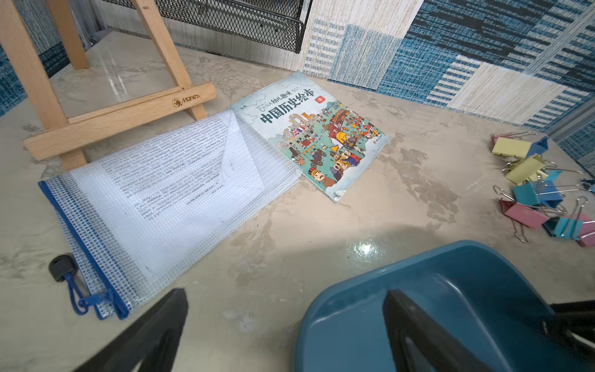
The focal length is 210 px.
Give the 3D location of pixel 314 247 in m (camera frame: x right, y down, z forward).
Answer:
(0.029, 0.072, 0.239)

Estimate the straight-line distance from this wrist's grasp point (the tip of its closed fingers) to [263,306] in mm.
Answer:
119

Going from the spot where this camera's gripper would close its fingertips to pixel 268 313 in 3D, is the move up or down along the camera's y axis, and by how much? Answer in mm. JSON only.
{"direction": "down", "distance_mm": 66}

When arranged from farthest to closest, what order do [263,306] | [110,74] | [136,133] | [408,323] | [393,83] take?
[393,83], [110,74], [136,133], [263,306], [408,323]

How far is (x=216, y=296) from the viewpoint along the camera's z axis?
0.630 ft

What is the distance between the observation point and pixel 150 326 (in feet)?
0.224

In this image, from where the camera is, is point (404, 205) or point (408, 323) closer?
point (408, 323)

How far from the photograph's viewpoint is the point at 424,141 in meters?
0.414

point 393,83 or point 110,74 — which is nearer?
point 110,74

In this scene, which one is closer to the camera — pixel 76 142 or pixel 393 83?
pixel 76 142

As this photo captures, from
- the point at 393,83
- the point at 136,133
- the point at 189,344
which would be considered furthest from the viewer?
the point at 393,83

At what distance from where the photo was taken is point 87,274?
0.569 feet

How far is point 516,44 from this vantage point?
0.444 m

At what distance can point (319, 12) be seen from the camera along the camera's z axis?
15.88 inches

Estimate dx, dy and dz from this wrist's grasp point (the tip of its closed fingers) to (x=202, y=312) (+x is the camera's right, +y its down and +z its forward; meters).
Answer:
(-0.076, 0.058, 0.088)

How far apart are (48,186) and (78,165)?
0.107 ft

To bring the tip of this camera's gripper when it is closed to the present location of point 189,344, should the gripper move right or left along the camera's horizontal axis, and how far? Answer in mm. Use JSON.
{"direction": "left", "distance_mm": 80}

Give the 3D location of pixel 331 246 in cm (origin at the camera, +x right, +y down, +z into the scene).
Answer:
(5.0, 7.3, 24.4)

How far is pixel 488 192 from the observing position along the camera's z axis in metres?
0.369

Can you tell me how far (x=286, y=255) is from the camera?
22.7 centimetres

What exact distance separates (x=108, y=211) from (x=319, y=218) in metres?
0.223

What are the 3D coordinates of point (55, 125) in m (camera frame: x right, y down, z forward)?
(-0.225, -0.049, 0.200)

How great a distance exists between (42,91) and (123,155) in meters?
0.078

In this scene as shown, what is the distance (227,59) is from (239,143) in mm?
241

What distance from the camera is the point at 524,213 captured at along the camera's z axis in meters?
0.328

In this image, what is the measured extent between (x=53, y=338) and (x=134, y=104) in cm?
20.1

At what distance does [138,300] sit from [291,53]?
46.9 cm
